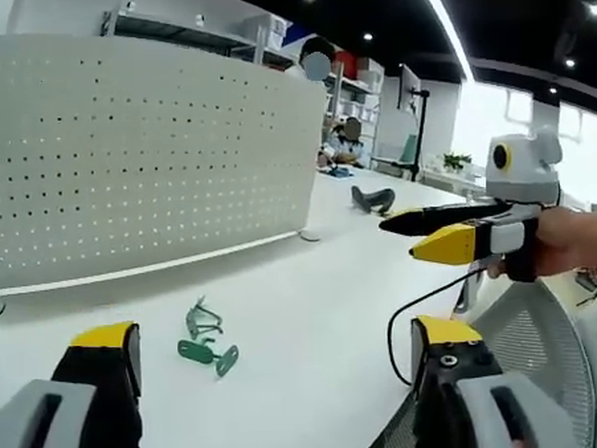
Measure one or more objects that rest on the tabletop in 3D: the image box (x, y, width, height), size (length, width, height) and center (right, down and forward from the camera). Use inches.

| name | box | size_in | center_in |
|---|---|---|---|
| green plastic clip | [177, 339, 63, 39] | [2.8, 1.2, 0.8] | [-3.9, 6.2, 11.1] |

